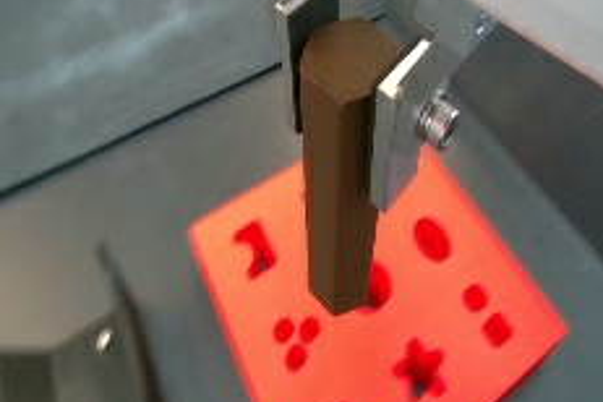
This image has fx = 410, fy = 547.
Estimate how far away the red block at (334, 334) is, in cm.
32.2
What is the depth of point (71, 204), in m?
0.44
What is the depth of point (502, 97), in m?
0.45
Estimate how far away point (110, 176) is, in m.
0.46
